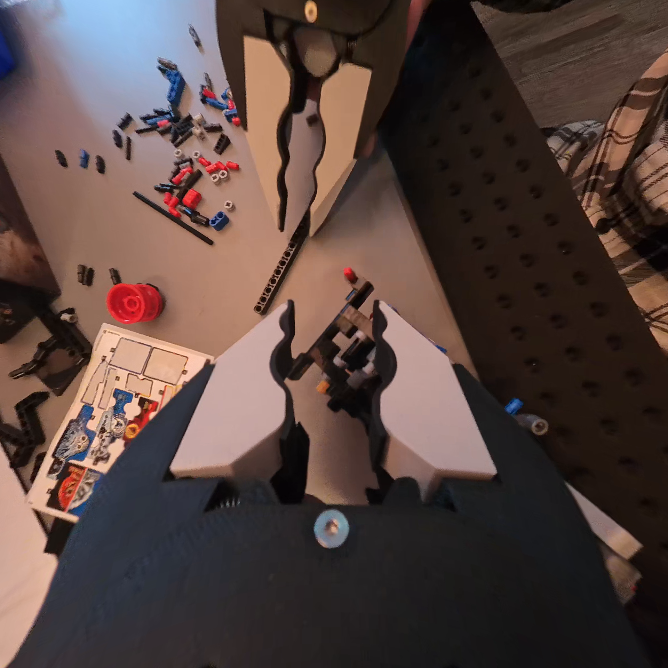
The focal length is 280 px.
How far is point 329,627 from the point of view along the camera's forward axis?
1.54 inches

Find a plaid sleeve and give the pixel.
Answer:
[621, 162]

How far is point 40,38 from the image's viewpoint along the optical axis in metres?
0.31

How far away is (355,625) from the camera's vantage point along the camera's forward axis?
3.9cm

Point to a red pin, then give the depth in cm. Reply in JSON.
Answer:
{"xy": [348, 273], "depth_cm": 14.9}

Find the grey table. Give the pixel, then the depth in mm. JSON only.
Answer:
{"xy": [90, 90], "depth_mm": 286}

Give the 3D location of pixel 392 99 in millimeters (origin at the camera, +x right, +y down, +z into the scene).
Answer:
(45, -180, 215)

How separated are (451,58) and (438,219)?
0.13m

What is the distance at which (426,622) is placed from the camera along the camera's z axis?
39mm

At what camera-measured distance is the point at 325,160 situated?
17.4 centimetres

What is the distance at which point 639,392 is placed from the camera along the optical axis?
160 millimetres

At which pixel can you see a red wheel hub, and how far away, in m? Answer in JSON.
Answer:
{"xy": [132, 302], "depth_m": 0.223}

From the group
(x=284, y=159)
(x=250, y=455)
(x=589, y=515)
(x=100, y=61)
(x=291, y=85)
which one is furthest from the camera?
(x=100, y=61)

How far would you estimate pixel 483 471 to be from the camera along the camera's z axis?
6.2 centimetres

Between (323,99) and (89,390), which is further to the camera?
(89,390)

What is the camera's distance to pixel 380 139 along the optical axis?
0.758ft

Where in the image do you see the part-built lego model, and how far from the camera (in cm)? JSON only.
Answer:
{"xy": [347, 356], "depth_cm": 16.3}

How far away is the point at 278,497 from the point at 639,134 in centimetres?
36.0

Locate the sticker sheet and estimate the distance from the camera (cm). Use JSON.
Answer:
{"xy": [119, 397], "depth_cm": 22.7}

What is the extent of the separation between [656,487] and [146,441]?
241 mm

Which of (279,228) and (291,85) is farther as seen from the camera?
(279,228)

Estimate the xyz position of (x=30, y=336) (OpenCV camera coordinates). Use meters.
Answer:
(-0.268, 0.003, 0.248)

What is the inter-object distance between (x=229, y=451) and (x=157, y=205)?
0.27 m
